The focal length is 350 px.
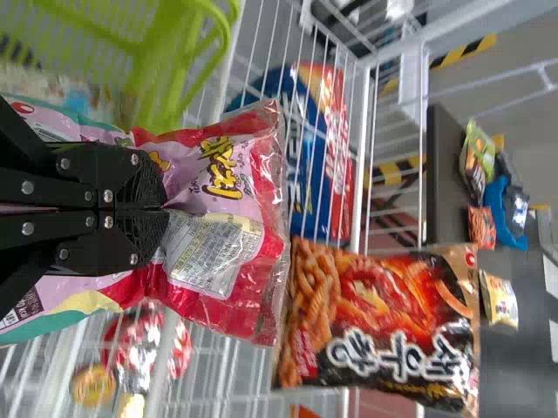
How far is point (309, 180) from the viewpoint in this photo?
500 millimetres

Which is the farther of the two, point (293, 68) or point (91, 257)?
point (293, 68)

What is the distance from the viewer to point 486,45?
1780mm

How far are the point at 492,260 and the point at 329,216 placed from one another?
1.162 m

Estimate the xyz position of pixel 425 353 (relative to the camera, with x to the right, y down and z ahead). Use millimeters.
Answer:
(137, 141, 327)

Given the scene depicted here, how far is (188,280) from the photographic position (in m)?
0.178

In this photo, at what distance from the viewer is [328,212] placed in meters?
0.503

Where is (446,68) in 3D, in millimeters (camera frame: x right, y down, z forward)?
(929, -790, 1933)

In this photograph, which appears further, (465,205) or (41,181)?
(465,205)

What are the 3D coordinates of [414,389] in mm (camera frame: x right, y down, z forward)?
(125, 174, 323)

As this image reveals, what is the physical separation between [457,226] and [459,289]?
3.131 ft

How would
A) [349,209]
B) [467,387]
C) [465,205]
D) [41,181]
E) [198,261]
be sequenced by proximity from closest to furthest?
[41,181] < [198,261] < [467,387] < [349,209] < [465,205]

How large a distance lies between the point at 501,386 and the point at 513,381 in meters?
0.342

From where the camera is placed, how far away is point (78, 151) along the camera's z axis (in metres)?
0.116

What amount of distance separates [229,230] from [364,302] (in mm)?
215

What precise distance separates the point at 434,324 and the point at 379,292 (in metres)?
0.060

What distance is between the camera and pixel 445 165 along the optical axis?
1208 millimetres

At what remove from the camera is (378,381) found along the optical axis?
32.7 cm

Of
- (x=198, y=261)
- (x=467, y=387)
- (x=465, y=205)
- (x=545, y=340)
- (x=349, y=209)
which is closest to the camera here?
(x=198, y=261)

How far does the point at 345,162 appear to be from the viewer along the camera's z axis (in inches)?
20.41

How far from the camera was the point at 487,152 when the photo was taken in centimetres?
137.2

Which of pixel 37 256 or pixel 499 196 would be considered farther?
pixel 499 196

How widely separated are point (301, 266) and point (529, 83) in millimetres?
1717
